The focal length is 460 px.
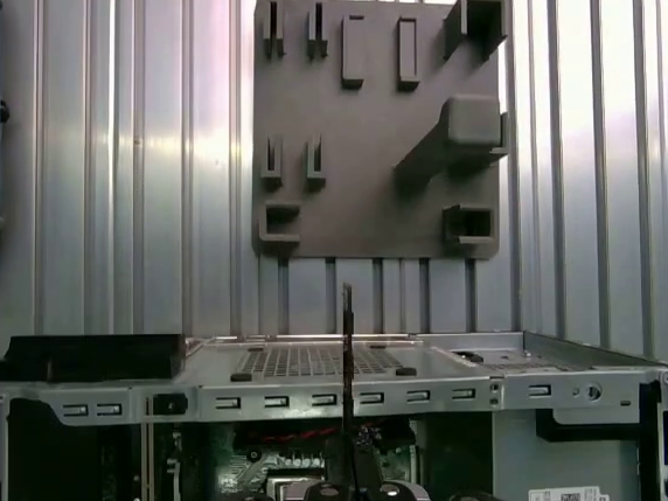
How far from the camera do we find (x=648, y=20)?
0.42m

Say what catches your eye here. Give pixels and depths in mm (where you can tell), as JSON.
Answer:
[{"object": "holder tray", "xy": [373, 130], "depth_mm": 389}, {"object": "ram", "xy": [347, 352]}, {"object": "case rail", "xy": [297, 397], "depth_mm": 210}]

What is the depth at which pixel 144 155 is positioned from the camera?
37.8cm

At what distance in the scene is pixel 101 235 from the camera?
0.37 meters

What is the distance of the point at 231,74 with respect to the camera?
388 mm

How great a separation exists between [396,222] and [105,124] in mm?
253

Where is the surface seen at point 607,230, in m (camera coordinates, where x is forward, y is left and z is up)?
(0.408, -0.239, 0.017)

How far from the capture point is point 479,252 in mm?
392

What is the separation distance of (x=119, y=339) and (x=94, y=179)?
0.19 metres

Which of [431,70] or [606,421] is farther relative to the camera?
[431,70]

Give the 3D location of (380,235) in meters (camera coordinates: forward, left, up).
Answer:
(0.385, -0.038, 0.012)

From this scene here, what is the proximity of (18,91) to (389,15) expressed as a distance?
31.4 centimetres

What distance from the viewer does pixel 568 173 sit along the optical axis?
40.8cm

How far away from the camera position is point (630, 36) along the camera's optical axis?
0.42 metres

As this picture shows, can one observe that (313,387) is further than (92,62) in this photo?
No

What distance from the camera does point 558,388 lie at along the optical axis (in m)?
0.22

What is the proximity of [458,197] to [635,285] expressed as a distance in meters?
0.18

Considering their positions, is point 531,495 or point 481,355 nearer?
point 531,495
